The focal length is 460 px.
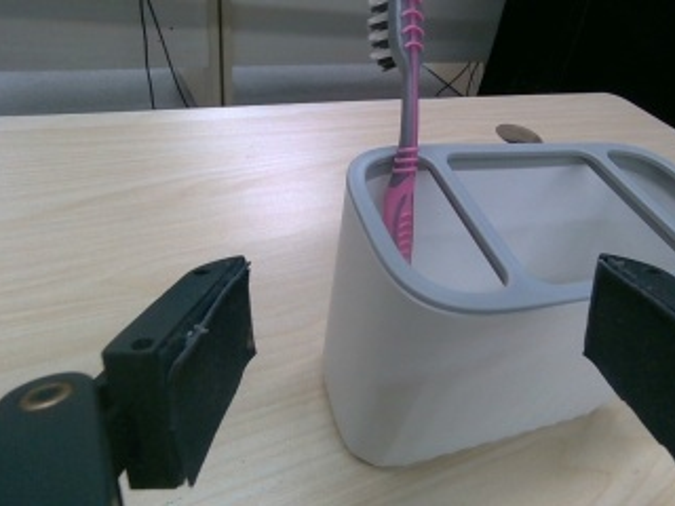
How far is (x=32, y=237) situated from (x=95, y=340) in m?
0.084

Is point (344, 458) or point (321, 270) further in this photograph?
point (321, 270)

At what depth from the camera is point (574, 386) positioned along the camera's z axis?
179 mm

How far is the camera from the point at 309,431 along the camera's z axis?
20.0cm

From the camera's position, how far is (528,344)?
5.26 inches

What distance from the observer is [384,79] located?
190.1 centimetres

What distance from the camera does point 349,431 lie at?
0.610ft

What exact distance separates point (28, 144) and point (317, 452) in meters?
0.282

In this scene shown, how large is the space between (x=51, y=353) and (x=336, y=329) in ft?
0.429

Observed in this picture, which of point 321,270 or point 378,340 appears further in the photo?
point 321,270

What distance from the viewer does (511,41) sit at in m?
1.458

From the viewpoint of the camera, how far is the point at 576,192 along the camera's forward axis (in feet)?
0.644

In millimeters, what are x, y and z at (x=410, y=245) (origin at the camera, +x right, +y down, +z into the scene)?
(26, -3, 163)

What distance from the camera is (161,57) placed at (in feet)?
4.377

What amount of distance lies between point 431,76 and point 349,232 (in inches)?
87.85

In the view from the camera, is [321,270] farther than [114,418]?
Yes

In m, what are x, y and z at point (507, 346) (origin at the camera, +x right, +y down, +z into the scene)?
(0.050, 0.028, 0.130)

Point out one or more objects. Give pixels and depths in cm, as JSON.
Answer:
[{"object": "pink toothbrush", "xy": [410, 138], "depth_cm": 16.0}]
